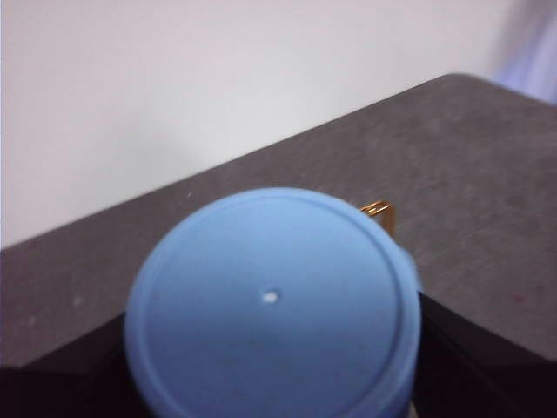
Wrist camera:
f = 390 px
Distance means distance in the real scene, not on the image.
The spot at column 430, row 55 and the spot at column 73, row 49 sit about 734 millimetres from each other.
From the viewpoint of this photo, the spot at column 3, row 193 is 636 millimetres away.
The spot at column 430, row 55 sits 912 millimetres from the camera.
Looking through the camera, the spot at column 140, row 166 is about 723 millimetres away.
